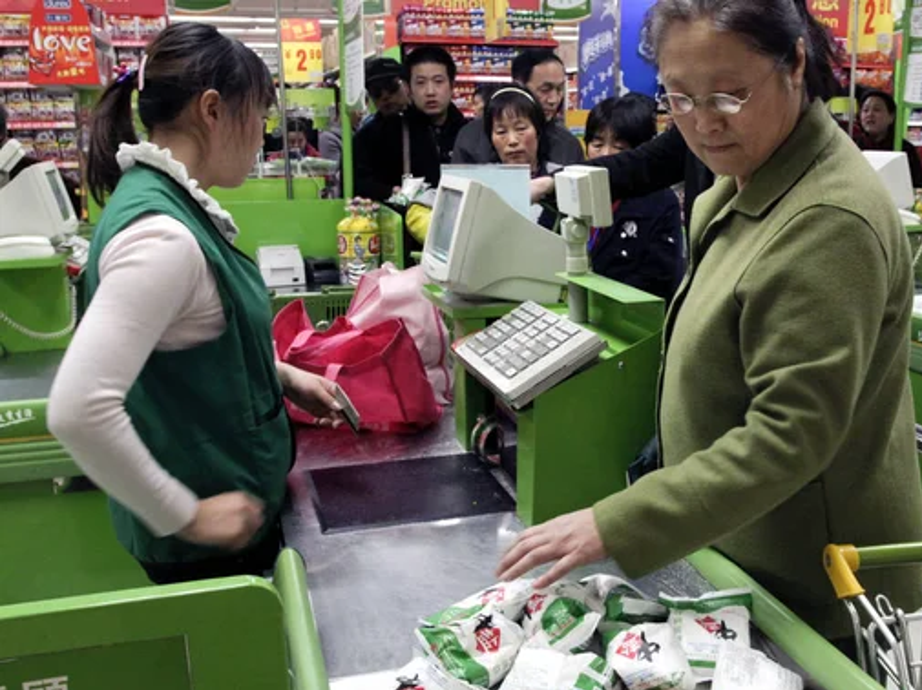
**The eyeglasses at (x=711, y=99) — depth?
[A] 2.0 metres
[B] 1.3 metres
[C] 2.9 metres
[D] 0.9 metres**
[A] 2.0 metres

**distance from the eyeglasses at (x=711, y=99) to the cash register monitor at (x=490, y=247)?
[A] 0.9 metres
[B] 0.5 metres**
[A] 0.9 metres

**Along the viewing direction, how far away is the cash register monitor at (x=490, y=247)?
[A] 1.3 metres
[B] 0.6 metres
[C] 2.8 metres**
[C] 2.8 metres

